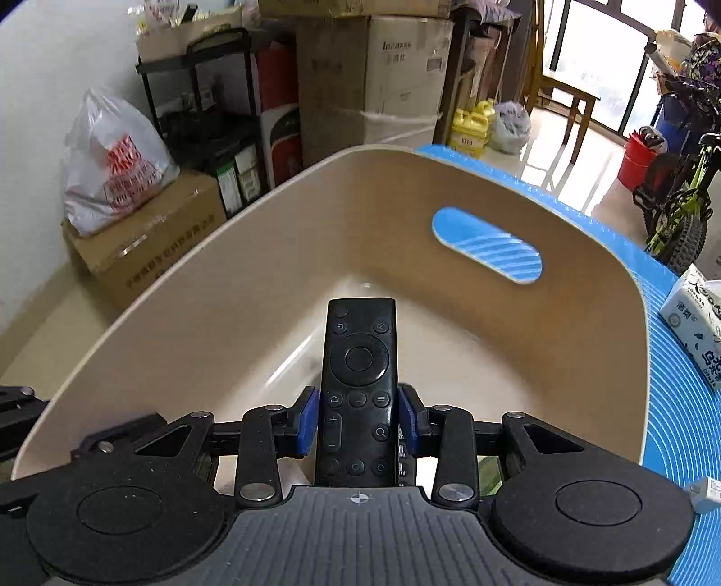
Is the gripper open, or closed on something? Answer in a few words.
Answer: Closed on a black remote
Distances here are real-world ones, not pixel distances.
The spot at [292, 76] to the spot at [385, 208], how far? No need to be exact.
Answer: roughly 81 centimetres
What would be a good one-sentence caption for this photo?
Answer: A gripper holds a black remote control over a beige plastic tub in a cluttered room.
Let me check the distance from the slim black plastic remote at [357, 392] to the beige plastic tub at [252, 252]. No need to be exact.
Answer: roughly 9 centimetres
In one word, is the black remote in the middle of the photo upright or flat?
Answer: Upright
